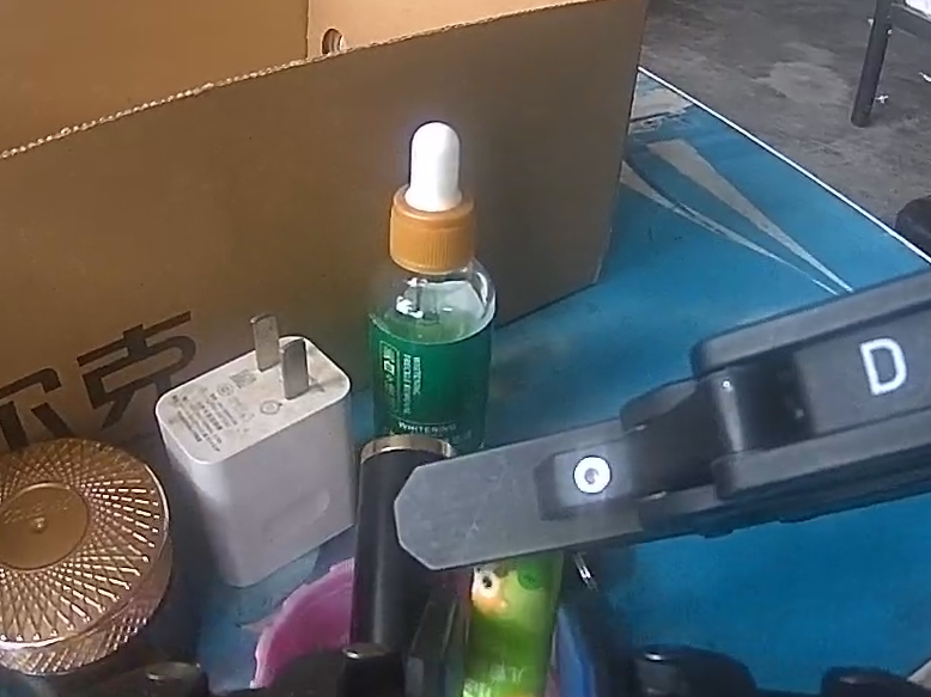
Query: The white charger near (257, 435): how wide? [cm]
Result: 4
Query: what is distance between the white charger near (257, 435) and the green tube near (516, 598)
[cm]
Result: 9
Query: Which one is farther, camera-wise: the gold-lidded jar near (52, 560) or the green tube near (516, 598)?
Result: gold-lidded jar
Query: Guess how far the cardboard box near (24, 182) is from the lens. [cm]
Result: 16
